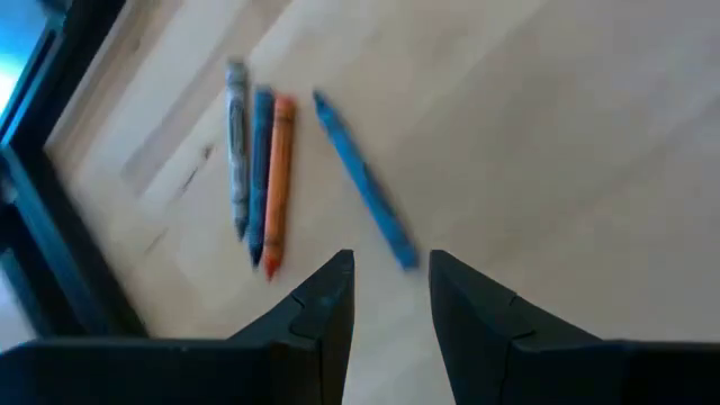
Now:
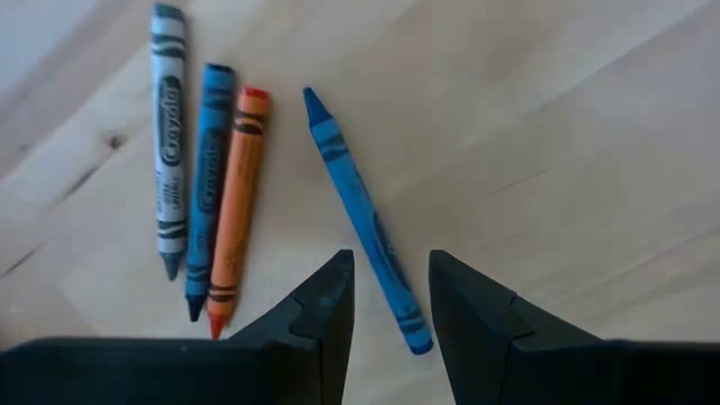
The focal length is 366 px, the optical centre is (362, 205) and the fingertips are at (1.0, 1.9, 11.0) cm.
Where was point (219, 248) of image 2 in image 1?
[268, 208]
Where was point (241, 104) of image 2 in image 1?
[276, 108]
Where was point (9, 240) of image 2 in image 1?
[148, 229]
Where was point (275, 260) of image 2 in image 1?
[307, 216]
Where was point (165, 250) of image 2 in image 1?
[236, 215]
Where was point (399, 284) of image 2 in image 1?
[391, 218]
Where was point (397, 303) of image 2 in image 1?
[390, 231]
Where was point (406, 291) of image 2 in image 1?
[396, 222]
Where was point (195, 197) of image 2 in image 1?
[252, 175]
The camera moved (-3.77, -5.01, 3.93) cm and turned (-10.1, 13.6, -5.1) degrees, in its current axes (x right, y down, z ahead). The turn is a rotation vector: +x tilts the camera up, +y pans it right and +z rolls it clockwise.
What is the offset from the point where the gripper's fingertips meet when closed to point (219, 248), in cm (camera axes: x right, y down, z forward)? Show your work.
Match in image 1: (268, 208)
Lens distortion: small
With the camera's turn undone = (268, 208) rotated by (10.1, -13.6, 5.1) degrees = (168, 126)
Disparity in y = 126 − 248 = -122 px
Pixels from centre = 126 − 205 = -79 px
Depth = (focal length × move down − pixels from centre × move ahead) ÷ disparity = (366 × (-5.01) − (-79) × 3.93) ÷ (-122) = (-1833.66 − (-310.47)) ÷ (-122) = -1523.19 ÷ (-122) = 12.5 cm
Right of the camera = (x − centre x) × depth ÷ focal length = (219 − 362) × 12.5 ÷ 366 = -4.9 cm
Down from the camera = (y − centre y) × depth ÷ focal length = (248 − 205) × 12.5 ÷ 366 = 1.5 cm
From the fingertips = (right, down, depth) − fingertips = (-4.9, 1.5, 12.5) − (1.0, 1.9, 11.0) = (-5.9, -0.4, 1.5) cm
Is that point where the fingertips would close? no
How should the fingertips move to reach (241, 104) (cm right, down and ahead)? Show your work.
Match in image 1: (276, 108)
Lens distortion: small
With the camera's turn undone = (276, 108) rotated by (10.1, -13.6, 5.1) degrees = (181, 9)
Disparity in y = 9 − 104 = -95 px
Pixels from centre = 9 − 205 = -196 px
Depth = (focal length × move down − pixels from centre × move ahead) ÷ disparity = (366 × (-5.01) − (-196) × 3.93) ÷ (-95) = (-1833.66 − (-770.28)) ÷ (-95) = -1063.38 ÷ (-95) = 11.2 cm
Right of the camera = (x − centre x) × depth ÷ focal length = (241 − 362) × 11.2 ÷ 366 = -3.7 cm
Down from the camera = (y − centre y) × depth ÷ focal length = (104 − 205) × 11.2 ÷ 366 = -3.1 cm
From the fingertips = (right, down, depth) − fingertips = (-3.7, -3.1, 11.2) − (1.0, 1.9, 11.0) = (-4.7, -5.0, 0.2) cm
Is that point where the fingertips would close? no
